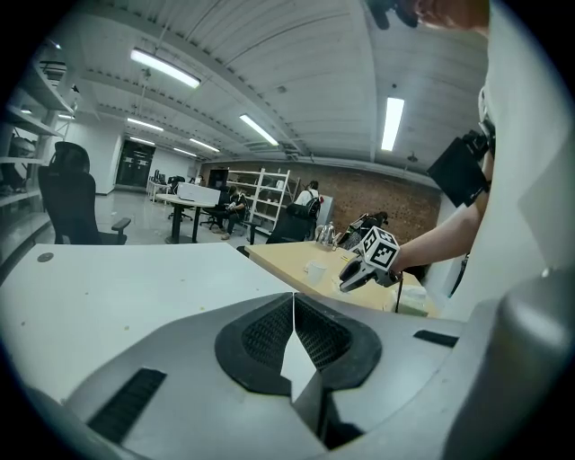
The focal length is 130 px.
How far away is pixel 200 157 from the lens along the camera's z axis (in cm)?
479.9

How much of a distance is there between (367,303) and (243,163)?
583.4 centimetres

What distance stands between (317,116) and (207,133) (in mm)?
3648

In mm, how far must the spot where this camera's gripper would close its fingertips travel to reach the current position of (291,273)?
446

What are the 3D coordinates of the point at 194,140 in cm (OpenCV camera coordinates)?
(-337.3, -309.0, 368.1)

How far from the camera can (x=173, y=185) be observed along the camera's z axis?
2.71 m

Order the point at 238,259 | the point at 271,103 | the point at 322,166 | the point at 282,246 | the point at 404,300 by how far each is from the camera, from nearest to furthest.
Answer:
the point at 404,300 → the point at 238,259 → the point at 282,246 → the point at 271,103 → the point at 322,166

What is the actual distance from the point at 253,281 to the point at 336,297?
11.13 inches

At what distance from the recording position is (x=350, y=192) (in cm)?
327.8

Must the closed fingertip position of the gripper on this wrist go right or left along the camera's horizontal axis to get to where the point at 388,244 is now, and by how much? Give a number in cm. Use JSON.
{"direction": "right", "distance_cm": 21.7}

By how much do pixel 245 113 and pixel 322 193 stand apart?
8.624 feet

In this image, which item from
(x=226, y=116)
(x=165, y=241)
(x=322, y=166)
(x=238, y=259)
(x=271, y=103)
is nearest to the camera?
(x=238, y=259)

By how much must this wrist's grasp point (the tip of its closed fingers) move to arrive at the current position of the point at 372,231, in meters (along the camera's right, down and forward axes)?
(0.206, -0.046, 0.216)

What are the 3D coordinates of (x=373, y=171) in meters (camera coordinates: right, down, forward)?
(2.052, -1.429, 2.932)

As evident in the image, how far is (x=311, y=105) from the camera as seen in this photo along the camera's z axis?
1.91 meters

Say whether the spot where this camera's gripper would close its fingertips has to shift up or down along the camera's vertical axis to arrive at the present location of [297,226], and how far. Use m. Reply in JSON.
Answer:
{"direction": "up", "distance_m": 0.072}

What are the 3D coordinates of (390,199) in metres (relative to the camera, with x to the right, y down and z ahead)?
(2.431, -0.699, 2.850)

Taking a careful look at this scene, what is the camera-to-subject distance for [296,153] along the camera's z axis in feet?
12.31

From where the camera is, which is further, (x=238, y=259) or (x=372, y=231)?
(x=238, y=259)

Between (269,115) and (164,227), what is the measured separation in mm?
3145

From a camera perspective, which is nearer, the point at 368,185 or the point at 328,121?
the point at 328,121

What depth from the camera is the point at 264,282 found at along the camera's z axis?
1.350ft

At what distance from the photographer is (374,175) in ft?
9.97

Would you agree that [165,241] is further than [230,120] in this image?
No

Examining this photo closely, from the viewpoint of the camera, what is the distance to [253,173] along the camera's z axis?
4.20 m

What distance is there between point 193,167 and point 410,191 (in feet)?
24.93

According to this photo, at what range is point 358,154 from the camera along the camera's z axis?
303.4cm
